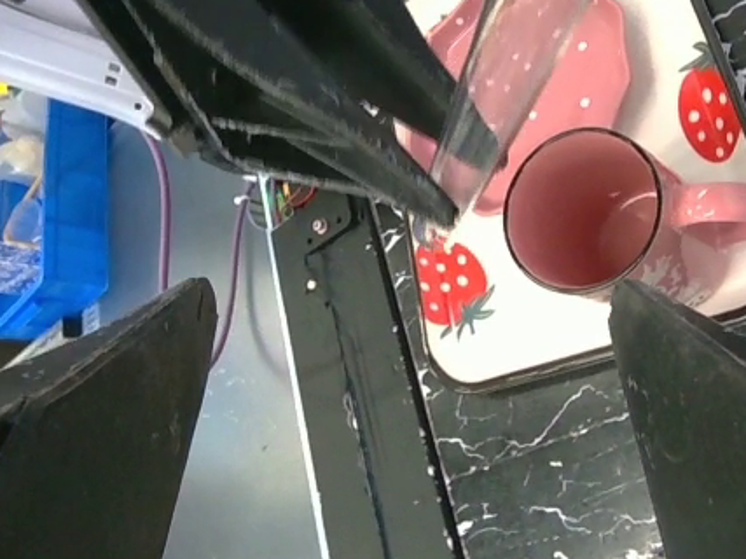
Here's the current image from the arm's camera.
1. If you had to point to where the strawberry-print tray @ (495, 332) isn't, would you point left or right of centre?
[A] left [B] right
A
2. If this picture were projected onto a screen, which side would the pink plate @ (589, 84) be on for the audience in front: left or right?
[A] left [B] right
B
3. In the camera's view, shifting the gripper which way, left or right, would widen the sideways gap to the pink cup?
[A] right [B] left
B
